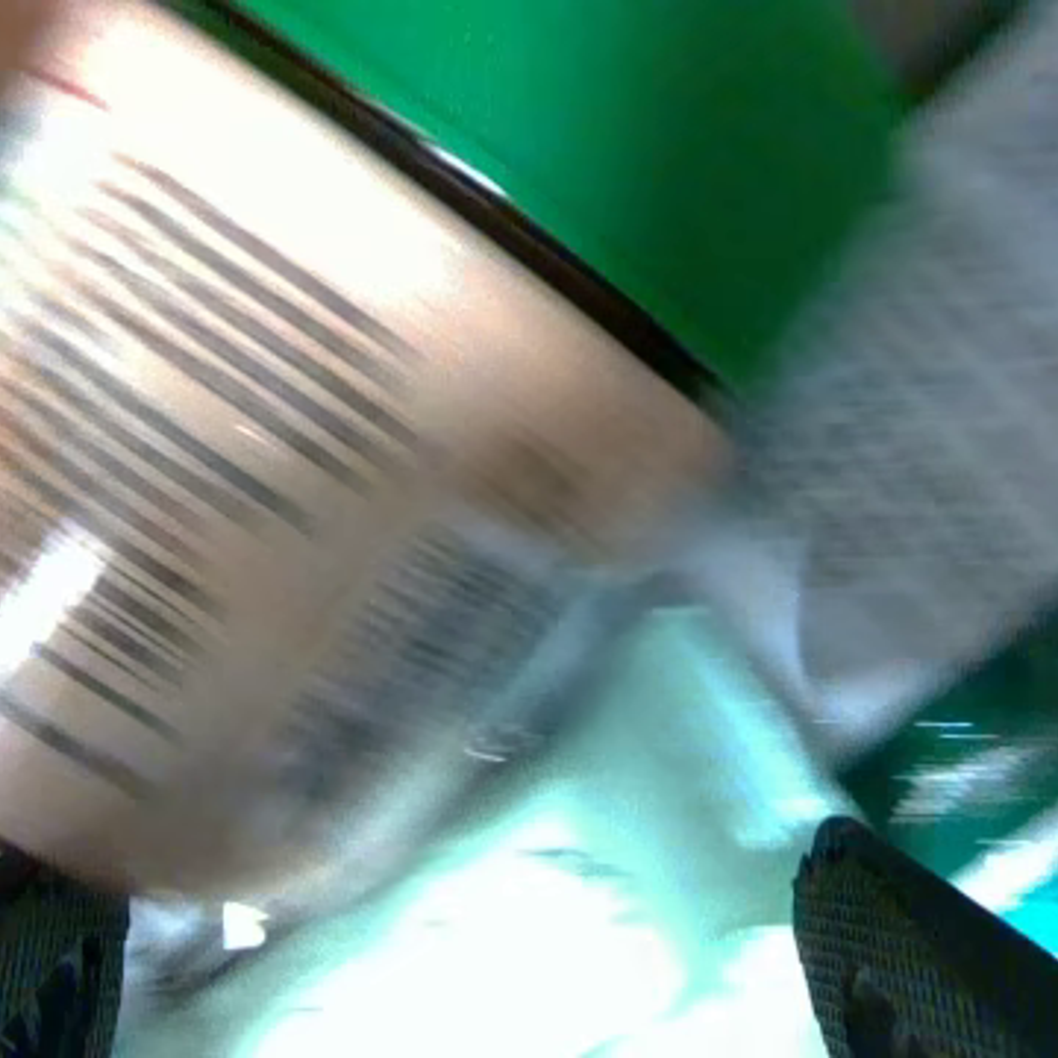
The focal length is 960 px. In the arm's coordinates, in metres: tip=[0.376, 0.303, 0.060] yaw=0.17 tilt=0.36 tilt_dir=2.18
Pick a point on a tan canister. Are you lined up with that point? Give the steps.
Tan canister: pixel (201, 504)
Going straight down, the gripper lands at: (479, 819)
Offset right in the picture ≈ -0.015 m
Offset up in the picture ≈ 0.039 m
Picture right, in the arm's axes = (cos(yaw), sin(yaw)) = (cos(0.17), sin(0.17)) = (0.986, 0.169)
Picture up, in the arm's axes = (-sin(yaw), cos(yaw)) = (-0.169, 0.986)
Move = offset right × picture right + offset up × picture up = -0.015 × (0.986, 0.169) + 0.039 × (-0.169, 0.986) = (-0.021, 0.036) m
New position = tip + move = (0.376, 0.303) + (-0.021, 0.036) = (0.355, 0.339) m
Length of the move = √((-0.021)² + 0.036²) = 0.042 m
Lined up (within 0.02 m)? 0.042 ≥ 0.02, so no
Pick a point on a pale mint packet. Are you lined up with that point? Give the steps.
Pale mint packet: pixel (668, 794)
Going straight down, the gripper lands at: (479, 819)
Offset right in the picture ≈ 0.021 m
Offset up in the picture ≈ 0.005 m
Picture right, in the arm's axes = (cos(yaw), sin(yaw)) = (cos(0.17), sin(0.17)) = (0.986, 0.169)
Picture up, in the arm's axes = (-sin(yaw), cos(yaw)) = (-0.169, 0.986)
Move = offset right × picture right + offset up × picture up = 0.021 × (0.986, 0.169) + 0.005 × (-0.169, 0.986) = (0.020, 0.008) m
New position = tip + move = (0.376, 0.303) + (0.020, 0.008) = (0.396, 0.311) m
Length of the move = √(0.020² + 0.008²) = 0.022 m
Lined up (within 0.02 m)? 0.022 ≥ 0.02, so no
